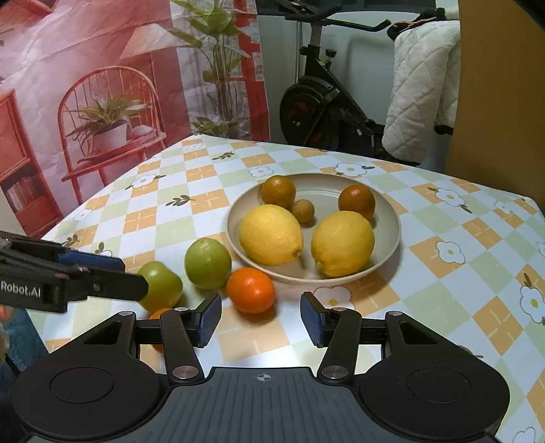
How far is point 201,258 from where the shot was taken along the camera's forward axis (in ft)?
0.732

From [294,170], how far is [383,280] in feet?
0.853

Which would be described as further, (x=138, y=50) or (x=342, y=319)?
(x=138, y=50)

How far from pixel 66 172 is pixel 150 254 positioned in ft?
2.678

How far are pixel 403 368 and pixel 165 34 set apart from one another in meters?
1.104

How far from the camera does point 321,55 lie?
3.330 feet

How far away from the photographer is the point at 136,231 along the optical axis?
33.6 centimetres

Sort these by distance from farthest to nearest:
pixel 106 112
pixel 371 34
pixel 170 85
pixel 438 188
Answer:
pixel 371 34
pixel 170 85
pixel 106 112
pixel 438 188

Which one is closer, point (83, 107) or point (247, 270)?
point (247, 270)

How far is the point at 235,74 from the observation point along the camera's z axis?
94.2 centimetres

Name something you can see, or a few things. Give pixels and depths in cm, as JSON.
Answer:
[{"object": "round beige plate", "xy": [395, 235], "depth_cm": 24.0}, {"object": "small bright orange", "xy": [250, 290], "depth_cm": 20.3}]

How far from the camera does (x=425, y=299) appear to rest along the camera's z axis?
0.202 m

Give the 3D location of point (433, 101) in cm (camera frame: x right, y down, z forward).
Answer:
(50.3, -40.1, 53.3)

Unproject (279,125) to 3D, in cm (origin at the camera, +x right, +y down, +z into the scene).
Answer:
(11.9, -73.2, 153.8)

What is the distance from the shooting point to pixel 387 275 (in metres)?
0.232

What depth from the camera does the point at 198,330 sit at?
0.313 feet

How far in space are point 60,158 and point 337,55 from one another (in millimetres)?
1496

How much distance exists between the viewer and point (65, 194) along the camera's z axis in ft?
2.567
